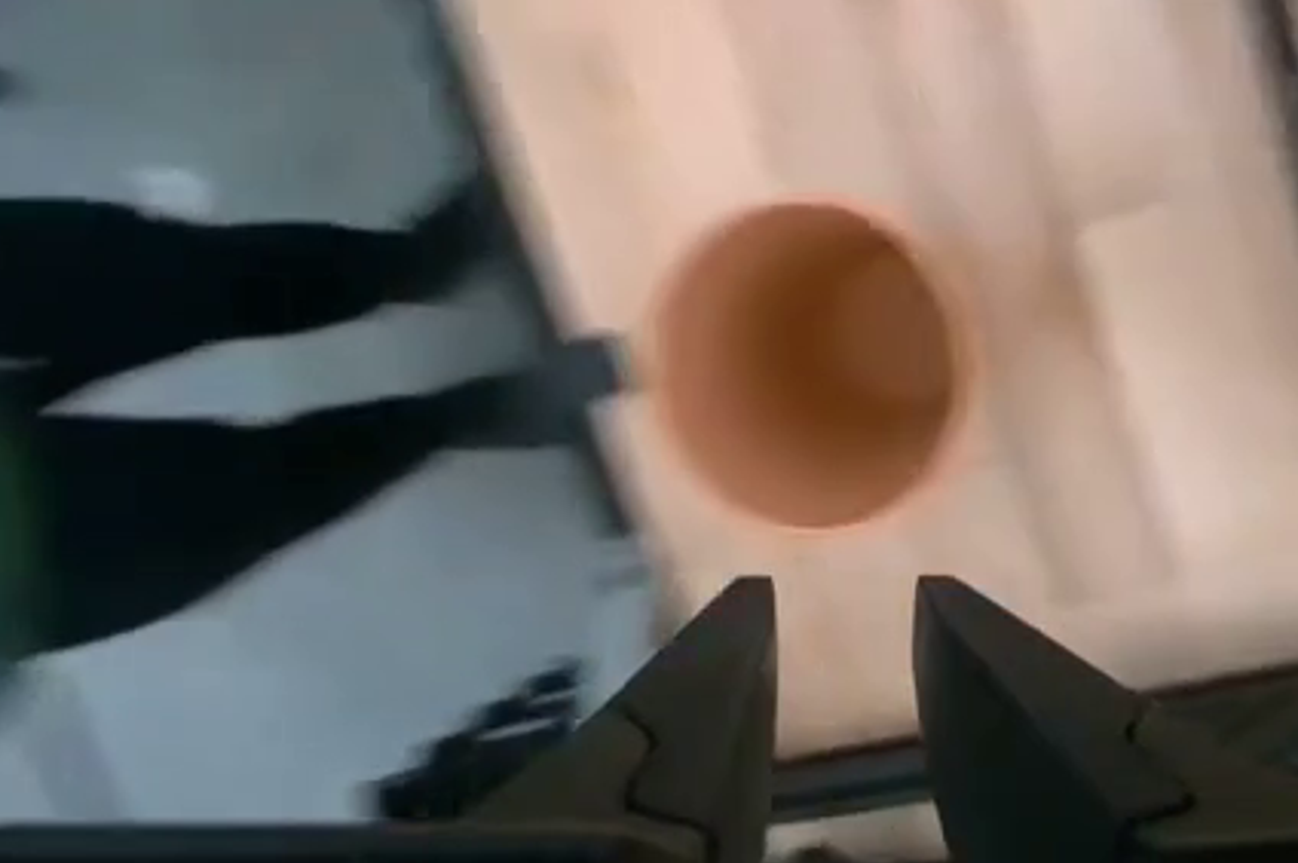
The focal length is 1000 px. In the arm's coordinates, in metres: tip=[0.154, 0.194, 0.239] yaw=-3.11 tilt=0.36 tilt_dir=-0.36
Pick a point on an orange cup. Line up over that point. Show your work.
Orange cup: pixel (806, 365)
Spot straight below the gripper: (1038, 348)
Error right in the image ≈ -0.073 m
Error up in the image ≈ -0.006 m
Image right, in the arm's axes = (cos(yaw), sin(yaw)) = (cos(-3.11), sin(-3.11)) = (-1.000, -0.032)
Image up, in the arm's axes = (-sin(yaw), cos(yaw)) = (0.032, -1.000)
Move = error right · image right + error up · image up = -0.073 · (-1.000, -0.032) + (-0.006) · (0.032, -1.000) = (0.073, 0.008) m
New position = tip + move = (0.154, 0.194) + (0.073, 0.008) = (0.227, 0.202) m
Distance to move = √(0.073² + 0.008²) = 0.073 m
Lined up to begin with (within 0.02 m)? 0.073 ≥ 0.02, so no
